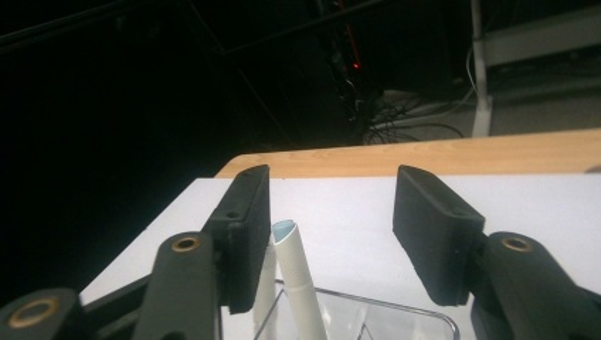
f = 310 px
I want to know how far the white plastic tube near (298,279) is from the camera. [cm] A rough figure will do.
Approx. 14 cm

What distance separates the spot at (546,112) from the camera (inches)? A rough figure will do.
Approx. 55 in

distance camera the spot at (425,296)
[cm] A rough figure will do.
Approx. 23 cm

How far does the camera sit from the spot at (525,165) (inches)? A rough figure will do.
Approx. 13 in

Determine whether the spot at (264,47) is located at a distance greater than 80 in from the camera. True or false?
False

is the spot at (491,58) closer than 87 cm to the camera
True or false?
False

